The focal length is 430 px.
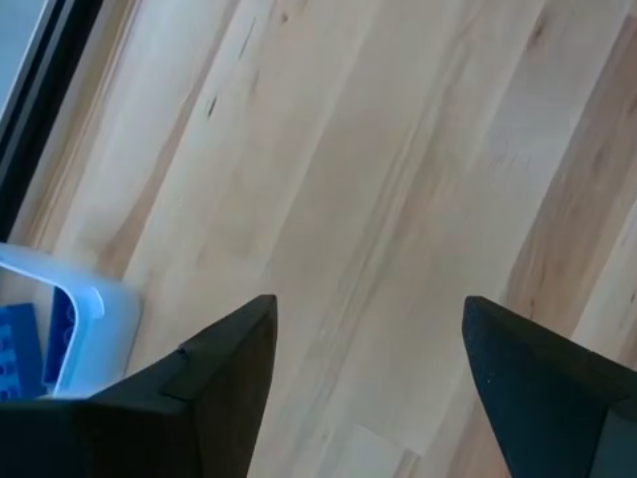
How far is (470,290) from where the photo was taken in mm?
247

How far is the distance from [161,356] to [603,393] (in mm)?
274

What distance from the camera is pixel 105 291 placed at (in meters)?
0.256

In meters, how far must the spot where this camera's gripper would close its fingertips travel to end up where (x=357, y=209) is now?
0.158

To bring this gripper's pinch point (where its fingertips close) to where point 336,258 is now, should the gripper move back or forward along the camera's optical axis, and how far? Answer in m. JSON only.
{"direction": "forward", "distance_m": 0.155}

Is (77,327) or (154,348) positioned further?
(154,348)

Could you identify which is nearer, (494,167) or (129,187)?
(494,167)

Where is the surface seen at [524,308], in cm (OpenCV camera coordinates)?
(11.8, 4.0, 24.0)

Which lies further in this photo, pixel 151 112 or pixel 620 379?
pixel 151 112

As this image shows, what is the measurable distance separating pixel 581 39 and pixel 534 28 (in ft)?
0.089

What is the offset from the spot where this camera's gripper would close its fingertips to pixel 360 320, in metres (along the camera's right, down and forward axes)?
(0.010, 0.029, 0.151)

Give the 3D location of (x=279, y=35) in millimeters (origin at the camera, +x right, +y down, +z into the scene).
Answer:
(-25, -130, 277)

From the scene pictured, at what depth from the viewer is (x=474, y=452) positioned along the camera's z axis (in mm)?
244

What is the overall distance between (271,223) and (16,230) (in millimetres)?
189

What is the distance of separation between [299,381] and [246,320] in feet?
0.631

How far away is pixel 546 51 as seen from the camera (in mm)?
242

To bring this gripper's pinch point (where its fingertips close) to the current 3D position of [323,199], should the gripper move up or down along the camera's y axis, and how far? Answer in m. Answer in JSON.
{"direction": "up", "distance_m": 0.044}

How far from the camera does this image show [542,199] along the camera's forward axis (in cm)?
24.0

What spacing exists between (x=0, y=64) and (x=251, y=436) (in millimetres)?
359

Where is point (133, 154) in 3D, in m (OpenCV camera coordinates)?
(-0.124, -0.057, 0.295)

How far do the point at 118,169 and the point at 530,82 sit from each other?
267mm

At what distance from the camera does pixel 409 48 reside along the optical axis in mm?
259

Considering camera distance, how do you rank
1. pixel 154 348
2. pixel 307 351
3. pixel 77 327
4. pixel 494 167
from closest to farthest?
pixel 77 327 < pixel 494 167 < pixel 307 351 < pixel 154 348

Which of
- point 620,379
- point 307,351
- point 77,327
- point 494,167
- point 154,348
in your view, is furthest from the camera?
point 154,348

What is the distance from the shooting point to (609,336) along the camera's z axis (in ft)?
0.753

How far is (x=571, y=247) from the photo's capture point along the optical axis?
236 mm

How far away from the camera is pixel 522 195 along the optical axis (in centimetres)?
24.2
